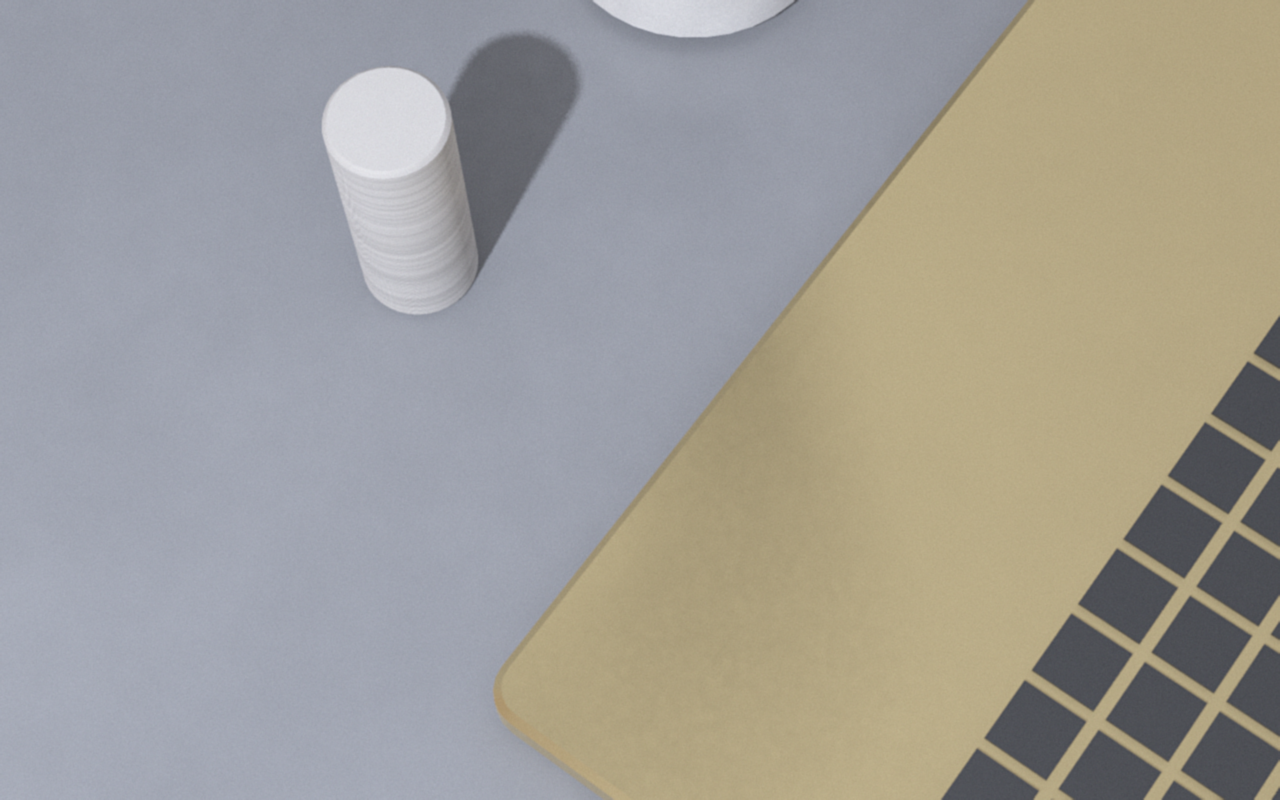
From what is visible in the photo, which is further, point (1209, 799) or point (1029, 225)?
point (1029, 225)

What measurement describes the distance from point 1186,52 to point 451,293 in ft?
0.63

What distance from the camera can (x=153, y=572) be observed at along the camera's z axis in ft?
1.77

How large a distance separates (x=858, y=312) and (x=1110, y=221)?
0.215ft

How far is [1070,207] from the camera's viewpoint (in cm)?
55.9

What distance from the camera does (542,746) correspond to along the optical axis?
511 millimetres

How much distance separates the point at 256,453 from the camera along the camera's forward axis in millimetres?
551

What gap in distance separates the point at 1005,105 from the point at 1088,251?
0.144 ft

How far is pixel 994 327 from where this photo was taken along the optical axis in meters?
0.55

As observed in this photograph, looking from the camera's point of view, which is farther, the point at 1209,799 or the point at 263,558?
the point at 263,558

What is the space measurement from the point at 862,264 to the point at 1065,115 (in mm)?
65

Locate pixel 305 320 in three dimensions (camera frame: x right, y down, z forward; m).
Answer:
(-0.081, -0.019, 0.565)

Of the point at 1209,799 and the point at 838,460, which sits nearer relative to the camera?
the point at 1209,799

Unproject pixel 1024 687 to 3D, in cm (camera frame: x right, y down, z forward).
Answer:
(8.4, 6.3, 51.1)

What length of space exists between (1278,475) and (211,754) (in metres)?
0.25

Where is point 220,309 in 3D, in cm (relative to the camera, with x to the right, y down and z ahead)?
(-10.2, -2.2, 56.7)

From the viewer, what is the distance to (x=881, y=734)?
1.668 feet

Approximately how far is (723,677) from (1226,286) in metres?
0.15

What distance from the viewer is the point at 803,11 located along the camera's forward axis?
0.60 meters

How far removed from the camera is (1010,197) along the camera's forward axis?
1.839 ft

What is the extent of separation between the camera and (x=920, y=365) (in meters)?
0.54
